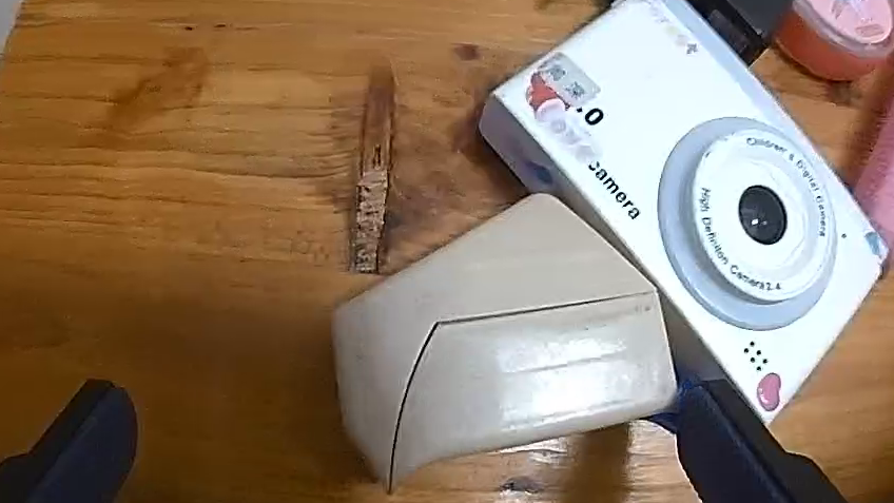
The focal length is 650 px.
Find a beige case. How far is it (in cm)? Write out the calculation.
Location: (518, 334)
Edges: (466, 235), (525, 444)
Size in the image = √((525 − 466)² + (444 − 235)²) = 217 px
True size ≈ 3.7 cm
Distance = focal length × true size ÷ size in the image = 650 × 3.7 ÷ 217 = 11.1 cm
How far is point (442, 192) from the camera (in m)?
0.139
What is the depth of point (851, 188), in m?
0.145
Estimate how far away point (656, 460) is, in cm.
12.3
